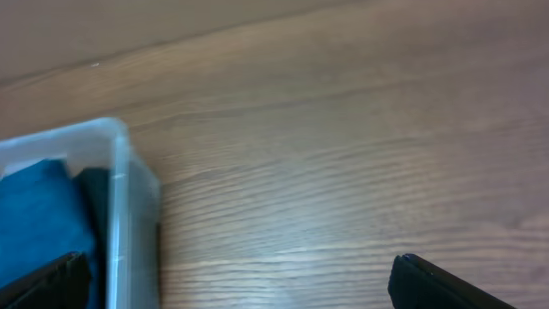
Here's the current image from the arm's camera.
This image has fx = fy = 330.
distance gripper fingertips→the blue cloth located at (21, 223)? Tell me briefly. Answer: 34.1 cm.
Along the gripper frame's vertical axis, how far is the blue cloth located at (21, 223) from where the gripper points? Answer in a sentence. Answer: The gripper should go 14.0 cm down.
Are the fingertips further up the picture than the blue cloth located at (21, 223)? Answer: No.
